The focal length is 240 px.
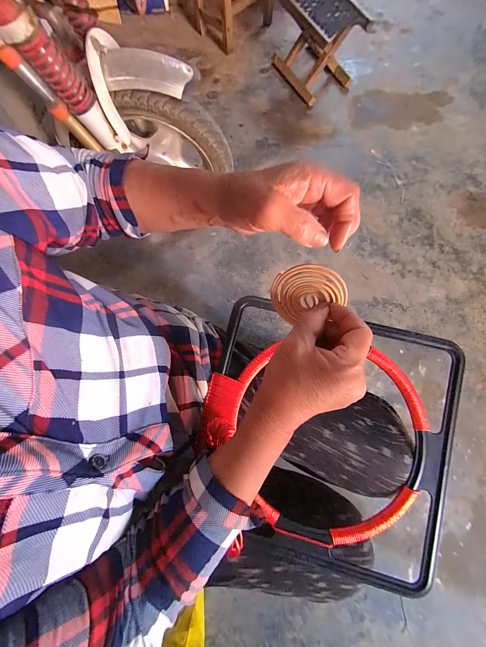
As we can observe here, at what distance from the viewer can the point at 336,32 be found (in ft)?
2.71

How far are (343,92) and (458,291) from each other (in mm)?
921

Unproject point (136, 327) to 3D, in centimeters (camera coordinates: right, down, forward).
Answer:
(-11.1, 0.4, 25.3)

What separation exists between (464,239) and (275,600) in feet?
4.26

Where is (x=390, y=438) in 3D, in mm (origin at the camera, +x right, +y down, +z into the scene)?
(196, 154, 321)

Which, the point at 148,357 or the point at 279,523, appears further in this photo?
the point at 279,523

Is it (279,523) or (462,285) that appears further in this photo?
(462,285)

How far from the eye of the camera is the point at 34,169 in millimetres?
221

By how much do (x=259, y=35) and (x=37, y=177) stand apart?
4.766 feet

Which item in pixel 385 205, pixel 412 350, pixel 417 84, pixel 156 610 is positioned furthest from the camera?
pixel 417 84

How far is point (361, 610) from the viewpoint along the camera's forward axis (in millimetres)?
648

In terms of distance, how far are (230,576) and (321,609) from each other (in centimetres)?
60.0

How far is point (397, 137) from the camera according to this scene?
0.96 m

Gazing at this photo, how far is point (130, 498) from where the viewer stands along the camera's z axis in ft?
0.77

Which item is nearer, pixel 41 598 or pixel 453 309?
pixel 41 598

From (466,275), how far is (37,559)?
1.20 metres

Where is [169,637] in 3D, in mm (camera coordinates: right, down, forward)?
(-146, 627, 479)

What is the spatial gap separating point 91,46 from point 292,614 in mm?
1338

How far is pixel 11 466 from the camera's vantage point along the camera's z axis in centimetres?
13.9

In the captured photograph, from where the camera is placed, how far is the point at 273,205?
7.23 inches

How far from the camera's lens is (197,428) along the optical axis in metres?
0.33

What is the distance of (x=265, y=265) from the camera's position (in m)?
0.84

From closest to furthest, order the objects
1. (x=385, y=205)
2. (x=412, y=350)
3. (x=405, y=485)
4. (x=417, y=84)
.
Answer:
(x=405, y=485)
(x=412, y=350)
(x=385, y=205)
(x=417, y=84)
